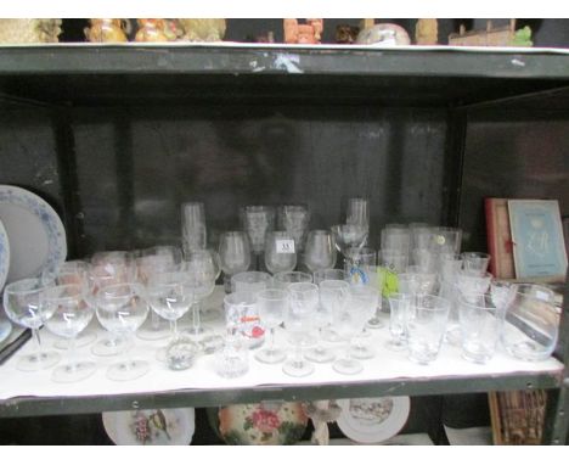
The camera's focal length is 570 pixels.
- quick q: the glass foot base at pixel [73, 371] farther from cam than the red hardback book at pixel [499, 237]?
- no
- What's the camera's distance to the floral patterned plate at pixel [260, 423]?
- 50.0 inches
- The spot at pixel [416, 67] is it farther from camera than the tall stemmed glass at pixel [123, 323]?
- no
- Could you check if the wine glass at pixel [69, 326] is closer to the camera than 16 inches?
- no
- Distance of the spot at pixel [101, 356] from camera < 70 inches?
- yes
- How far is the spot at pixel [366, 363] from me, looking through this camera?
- 36.9 inches
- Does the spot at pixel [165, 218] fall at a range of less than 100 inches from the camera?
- yes
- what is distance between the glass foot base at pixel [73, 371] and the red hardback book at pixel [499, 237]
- 34.5 inches
